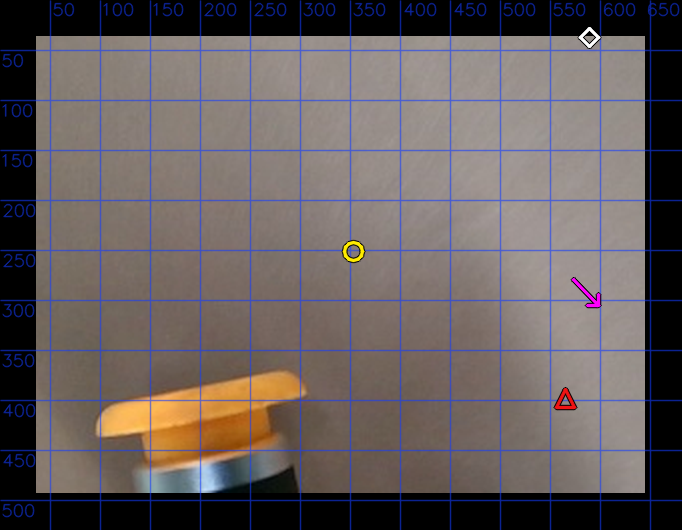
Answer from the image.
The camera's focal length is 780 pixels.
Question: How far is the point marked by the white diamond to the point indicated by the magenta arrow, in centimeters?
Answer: 6.1

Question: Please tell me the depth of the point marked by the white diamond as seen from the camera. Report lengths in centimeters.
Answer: 18.2

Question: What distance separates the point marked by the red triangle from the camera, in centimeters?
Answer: 18.1

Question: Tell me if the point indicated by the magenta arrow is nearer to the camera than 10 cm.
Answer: No.

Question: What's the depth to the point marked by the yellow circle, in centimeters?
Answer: 18.6

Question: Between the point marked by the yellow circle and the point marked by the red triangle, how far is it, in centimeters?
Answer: 6.1

